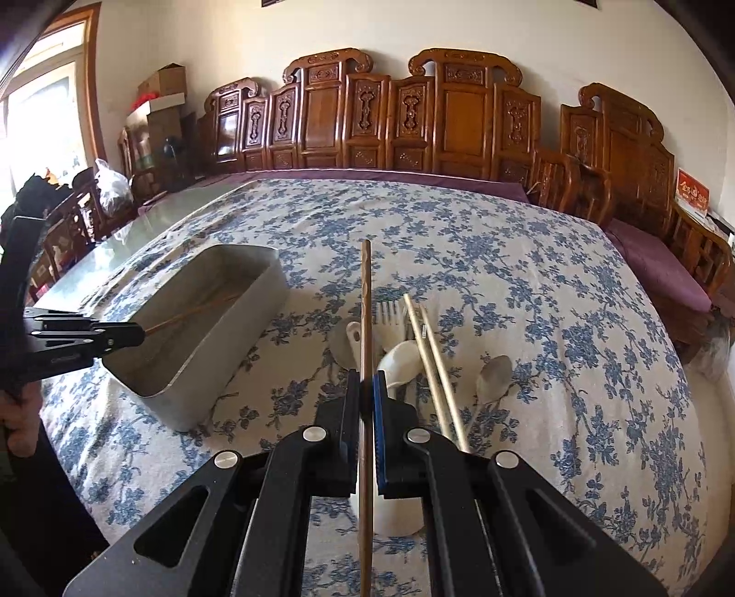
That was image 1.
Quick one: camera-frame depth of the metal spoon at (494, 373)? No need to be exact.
approx. 0.21 metres
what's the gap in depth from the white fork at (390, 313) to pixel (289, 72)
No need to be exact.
approx. 0.83 metres
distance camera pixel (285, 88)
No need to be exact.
approx. 1.17 metres
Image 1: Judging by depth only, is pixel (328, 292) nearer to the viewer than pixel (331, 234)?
yes
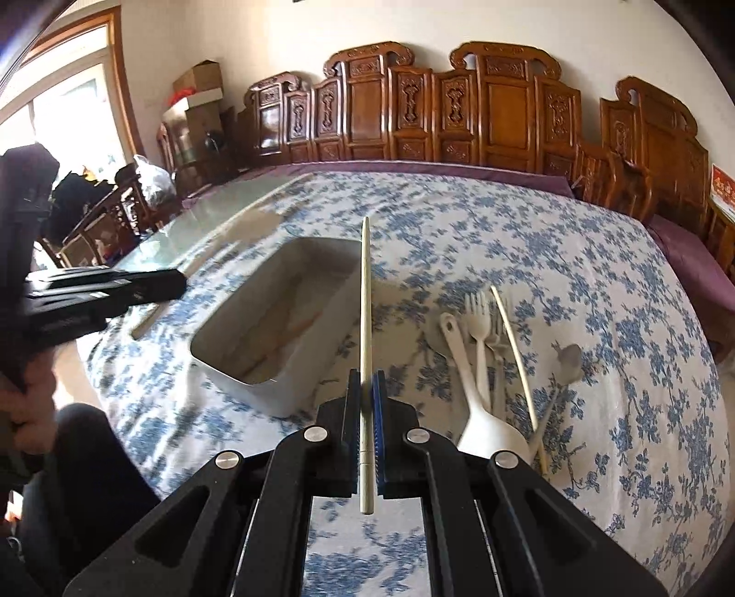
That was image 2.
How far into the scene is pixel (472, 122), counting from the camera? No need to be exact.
approx. 1.01 metres
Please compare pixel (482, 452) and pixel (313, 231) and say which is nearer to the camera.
pixel (482, 452)
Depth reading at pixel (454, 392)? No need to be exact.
approx. 0.23 metres
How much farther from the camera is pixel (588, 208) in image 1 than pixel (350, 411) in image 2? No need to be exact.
0.55 metres
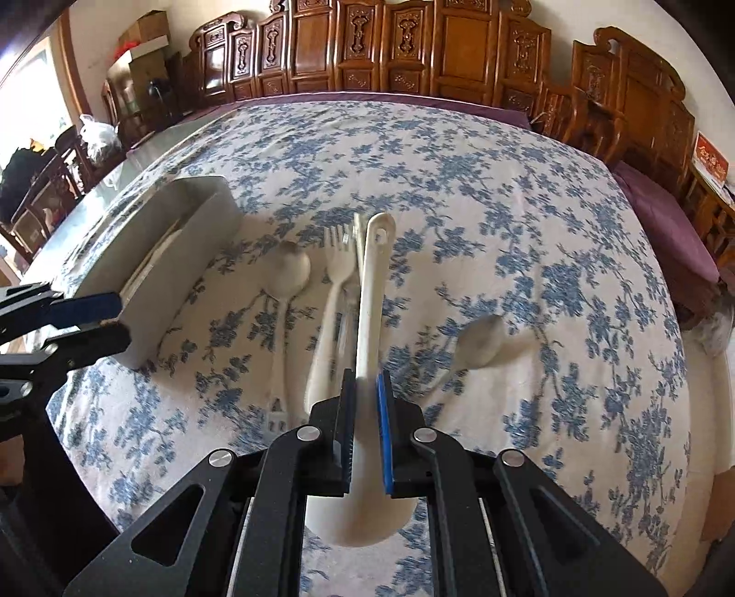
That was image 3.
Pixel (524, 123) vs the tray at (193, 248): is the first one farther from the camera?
yes
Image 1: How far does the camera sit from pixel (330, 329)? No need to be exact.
approx. 0.27 metres
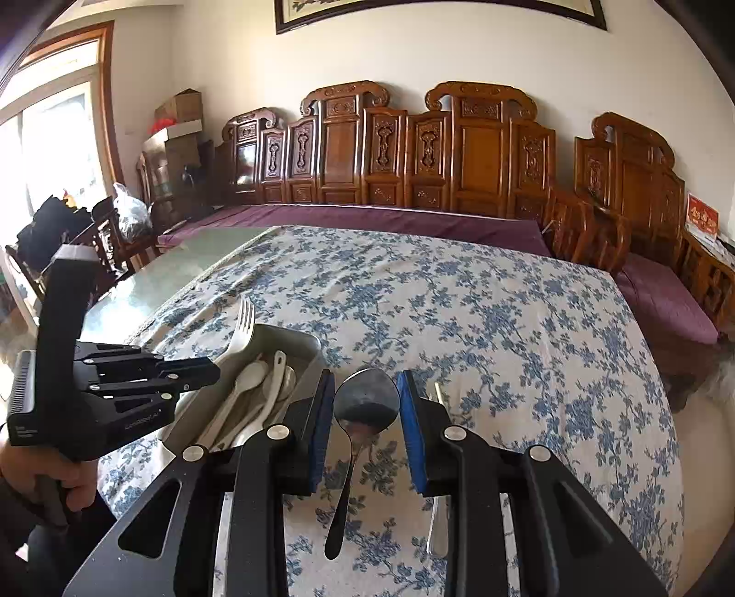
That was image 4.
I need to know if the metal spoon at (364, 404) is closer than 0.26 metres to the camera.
yes
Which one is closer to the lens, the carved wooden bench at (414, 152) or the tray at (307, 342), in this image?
the tray
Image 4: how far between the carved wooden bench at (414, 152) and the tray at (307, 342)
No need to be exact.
approx. 1.18 metres
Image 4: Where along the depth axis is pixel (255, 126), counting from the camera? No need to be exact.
approx. 1.42 metres
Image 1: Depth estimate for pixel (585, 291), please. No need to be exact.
approx. 0.30 metres
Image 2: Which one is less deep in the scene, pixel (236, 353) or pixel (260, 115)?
pixel (236, 353)
